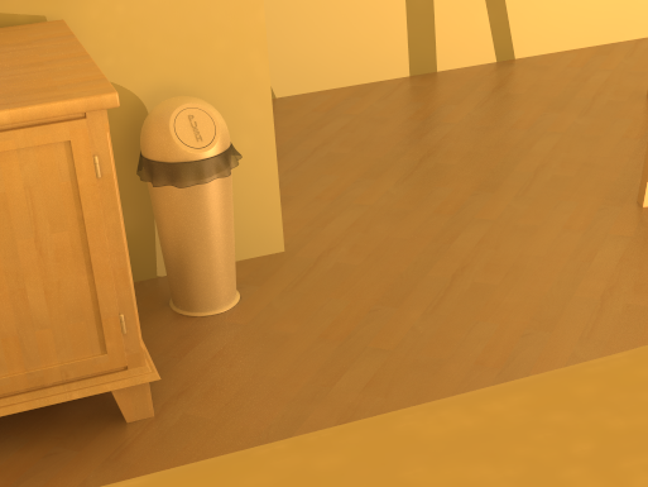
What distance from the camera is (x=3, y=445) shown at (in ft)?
7.65

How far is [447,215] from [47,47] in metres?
1.34

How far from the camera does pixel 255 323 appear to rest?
276 centimetres

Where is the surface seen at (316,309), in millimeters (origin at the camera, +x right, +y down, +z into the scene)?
(-19, 166, 2811)

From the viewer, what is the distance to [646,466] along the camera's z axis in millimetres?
1434

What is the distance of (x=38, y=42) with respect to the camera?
248cm

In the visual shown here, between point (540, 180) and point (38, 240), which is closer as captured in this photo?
point (38, 240)

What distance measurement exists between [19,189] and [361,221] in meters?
1.36

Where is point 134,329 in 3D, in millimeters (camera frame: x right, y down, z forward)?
(-391, 178, 2308)

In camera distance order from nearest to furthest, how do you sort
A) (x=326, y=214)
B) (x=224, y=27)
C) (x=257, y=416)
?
1. (x=257, y=416)
2. (x=224, y=27)
3. (x=326, y=214)

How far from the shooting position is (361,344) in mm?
2633

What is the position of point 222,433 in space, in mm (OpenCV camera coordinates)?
(-211, 397, 2326)

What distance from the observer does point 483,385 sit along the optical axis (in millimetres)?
2436

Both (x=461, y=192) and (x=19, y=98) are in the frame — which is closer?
(x=19, y=98)

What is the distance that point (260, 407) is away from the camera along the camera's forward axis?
2.41m

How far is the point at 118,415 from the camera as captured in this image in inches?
95.0

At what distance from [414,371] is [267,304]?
0.51 meters

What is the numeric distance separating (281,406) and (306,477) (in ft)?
3.11

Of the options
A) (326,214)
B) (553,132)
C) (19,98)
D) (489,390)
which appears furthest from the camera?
(553,132)

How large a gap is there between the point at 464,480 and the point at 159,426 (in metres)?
1.07

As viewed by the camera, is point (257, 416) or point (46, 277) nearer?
point (46, 277)

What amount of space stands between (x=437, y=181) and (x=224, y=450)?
5.04 ft

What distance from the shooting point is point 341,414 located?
93.1 inches
